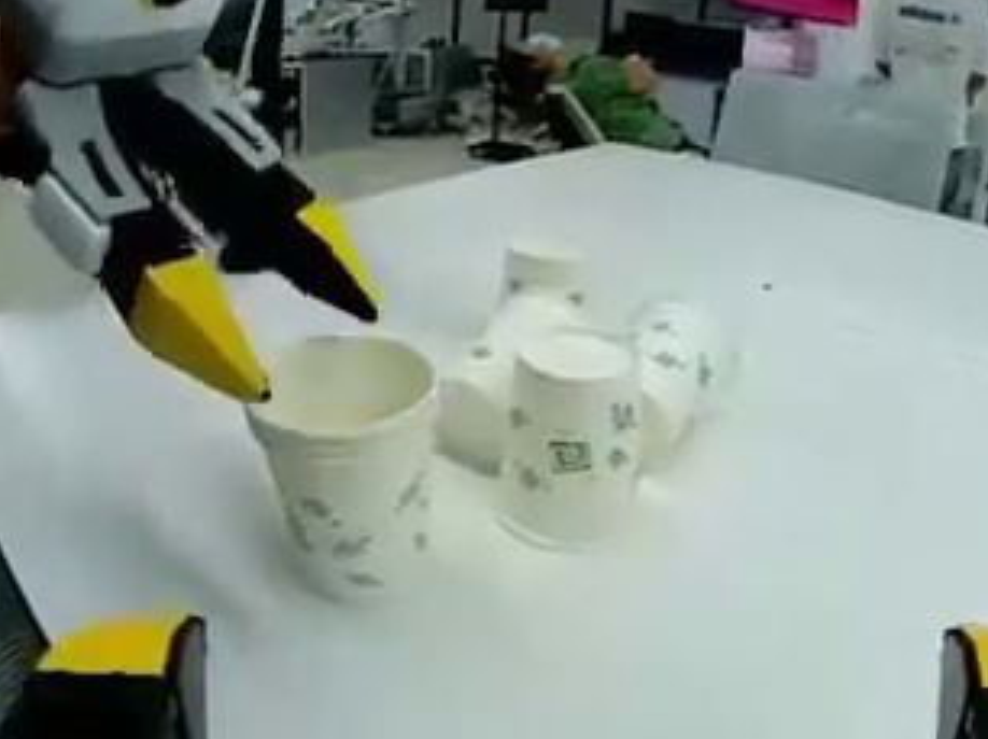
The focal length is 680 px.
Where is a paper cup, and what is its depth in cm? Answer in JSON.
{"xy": [476, 385], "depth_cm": 33.1}
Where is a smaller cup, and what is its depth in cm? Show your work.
Pixel: (540, 263)
Edges: (506, 270), (583, 273)
Size in the image = √((583 − 506)² + (273 − 270)²) = 77 px
Physical size ≈ 4.7 cm
Distance = focal length × physical size / size in the image = 680 × 4.7 / 77 = 41.5 cm
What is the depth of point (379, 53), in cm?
482.3
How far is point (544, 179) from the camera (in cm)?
101.6
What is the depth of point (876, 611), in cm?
26.1
